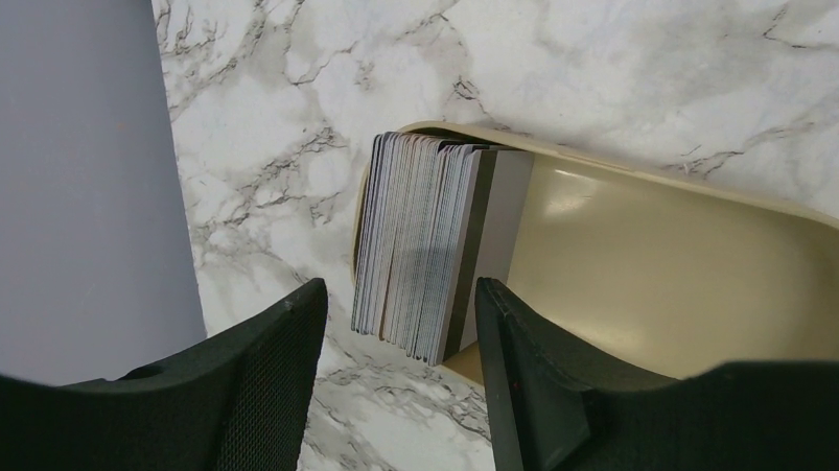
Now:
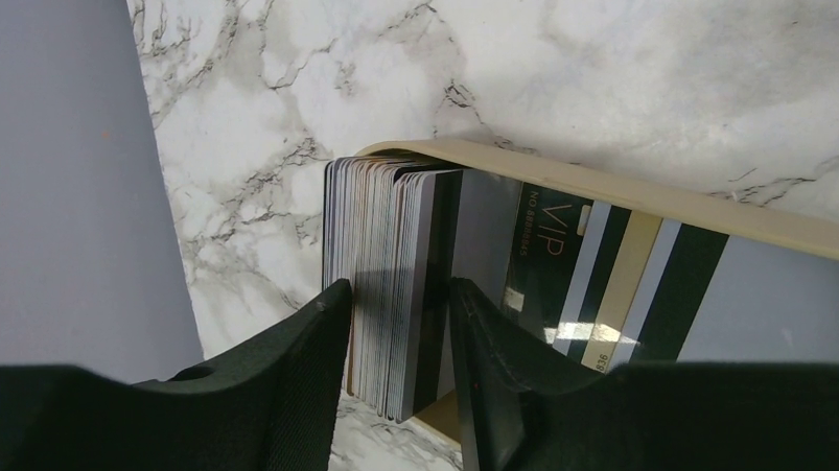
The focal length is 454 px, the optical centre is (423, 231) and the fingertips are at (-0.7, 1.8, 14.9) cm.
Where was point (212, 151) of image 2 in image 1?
[230, 142]
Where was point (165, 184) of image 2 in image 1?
[179, 173]
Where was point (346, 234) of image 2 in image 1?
[388, 203]
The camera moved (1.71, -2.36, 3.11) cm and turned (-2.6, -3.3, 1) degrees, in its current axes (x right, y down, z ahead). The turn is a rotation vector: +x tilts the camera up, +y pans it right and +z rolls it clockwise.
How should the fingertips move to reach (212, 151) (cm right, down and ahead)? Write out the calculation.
In image 1: (230, 142)
Lens distortion: small
Corrected for the turn = (230, 142) rotated by (2.6, 3.3, -1) degrees = (257, 126)
Disparity in x = 257 − 212 = 45 px
Pixels from centre = 257 − 423 = -166 px
Depth = (focal length × move right − pixels from centre × move ahead) ÷ disparity = (454 × 1.71 − (-166) × 3.11) ÷ 45 = (776.34 − (-516.26)) ÷ 45 = 1292.6 ÷ 45 = 28.7 cm
Right of the camera = (x − centre x) × depth ÷ focal length = (212 − 423) × 28.7 ÷ 454 = -13.3 cm
Down from the camera = (y − centre y) × depth ÷ focal length = (151 − 231) × 28.7 ÷ 454 = -5.1 cm
Offset = (right, down, depth) − fingertips = (-13.3, -5.1, 28.7) − (-0.7, 1.8, 14.9) = (-12.6, -6.9, 13.8) cm
Would the fingertips close on that exact spot? no
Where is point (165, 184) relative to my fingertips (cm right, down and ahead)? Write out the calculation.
In image 1: (179, 173)
Lens distortion: small
Corrected for the turn = (179, 173) rotated by (2.6, 3.3, -1) degrees = (209, 158)
Disparity in x = 209 − 165 = 44 px
Pixels from centre = 209 − 423 = -214 px
Depth = (focal length × move right − pixels from centre × move ahead) ÷ disparity = (454 × 1.71 − (-214) × 3.11) ÷ 44 = (776.34 − (-665.54)) ÷ 44 = 1441.88 ÷ 44 = 32.8 cm
Right of the camera = (x − centre x) × depth ÷ focal length = (165 − 423) × 32.8 ÷ 454 = -18.6 cm
Down from the camera = (y − centre y) × depth ÷ focal length = (184 − 231) × 32.8 ÷ 454 = -3.4 cm
Offset = (right, down, depth) − fingertips = (-18.6, -3.4, 32.8) − (-0.7, 1.8, 14.9) = (-17.9, -5.2, 17.9) cm
Would the fingertips close on that exact spot? no
